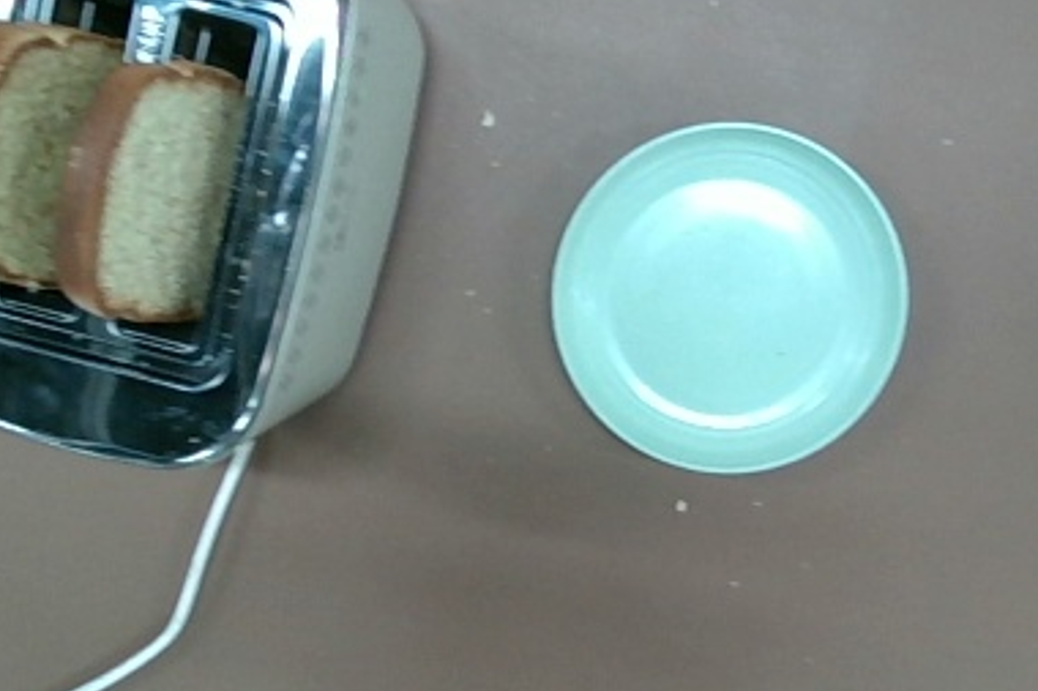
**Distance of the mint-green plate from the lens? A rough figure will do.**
613 mm.

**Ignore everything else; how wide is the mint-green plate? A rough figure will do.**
200 mm.

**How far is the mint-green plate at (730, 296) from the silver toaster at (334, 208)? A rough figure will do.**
240 mm.

